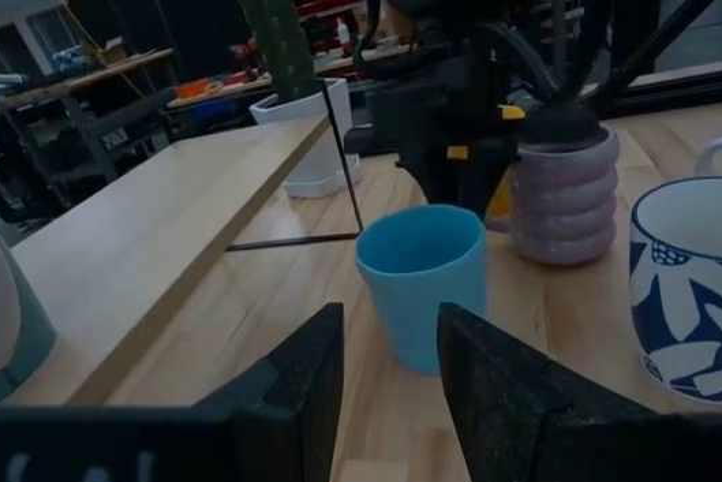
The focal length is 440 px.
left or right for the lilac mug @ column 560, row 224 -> To line up with the lilac mug @ column 560, row 224, the gripper must shift right.
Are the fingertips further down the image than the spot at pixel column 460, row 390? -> No.
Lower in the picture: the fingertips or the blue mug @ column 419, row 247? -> The fingertips are lower in the picture.
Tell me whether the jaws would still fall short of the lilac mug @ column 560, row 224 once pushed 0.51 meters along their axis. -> no
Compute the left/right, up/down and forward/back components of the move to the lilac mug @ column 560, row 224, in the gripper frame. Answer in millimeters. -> The hand-frame displacement from the fingertips to the lilac mug @ column 560, row 224 is 151 millimeters to the right, 46 millimeters down and 244 millimeters forward.
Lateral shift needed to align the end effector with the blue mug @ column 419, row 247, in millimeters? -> The sideways correction needed to align the end effector with the blue mug @ column 419, row 247 is 36 millimeters to the right.
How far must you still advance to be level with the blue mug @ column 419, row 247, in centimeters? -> Looking down the gripper's axis, the fingertips are behind the blue mug @ column 419, row 247 by 22.3 centimeters.
